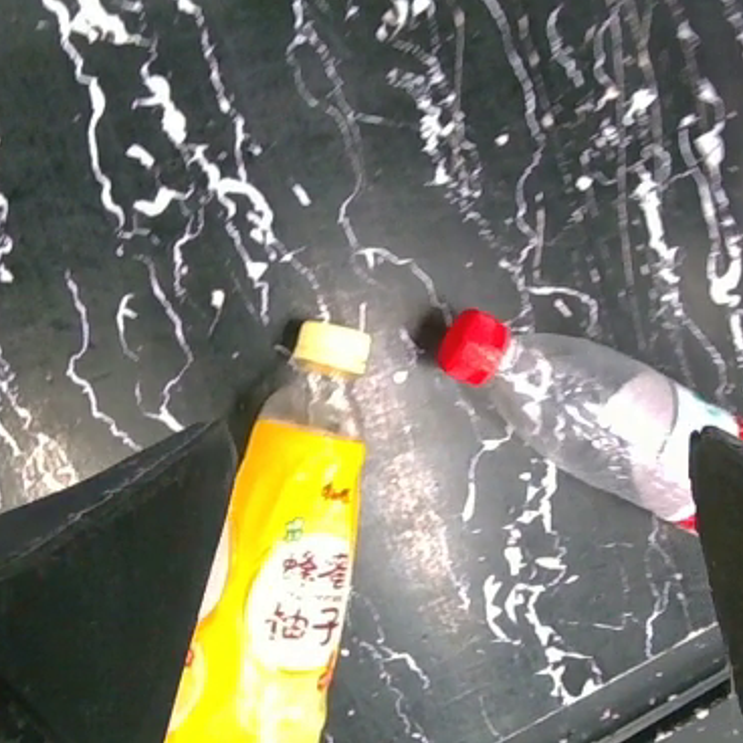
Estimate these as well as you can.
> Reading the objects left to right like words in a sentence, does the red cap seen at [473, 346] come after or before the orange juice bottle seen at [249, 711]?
after
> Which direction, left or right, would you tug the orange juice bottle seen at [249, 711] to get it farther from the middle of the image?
left
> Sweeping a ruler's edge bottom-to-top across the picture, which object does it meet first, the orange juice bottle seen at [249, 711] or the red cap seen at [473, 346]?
the orange juice bottle
